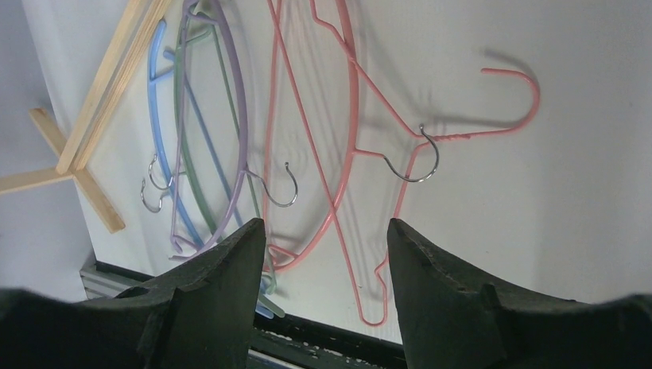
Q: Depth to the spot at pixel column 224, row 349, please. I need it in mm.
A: ~90 millimeters
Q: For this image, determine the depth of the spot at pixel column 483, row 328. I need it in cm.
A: ~5.8 centimeters
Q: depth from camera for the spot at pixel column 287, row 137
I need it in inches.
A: ~15.8 inches
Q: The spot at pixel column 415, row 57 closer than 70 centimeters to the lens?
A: Yes
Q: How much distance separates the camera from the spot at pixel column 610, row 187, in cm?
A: ~27.3 centimeters
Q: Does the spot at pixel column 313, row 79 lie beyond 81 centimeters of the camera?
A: No
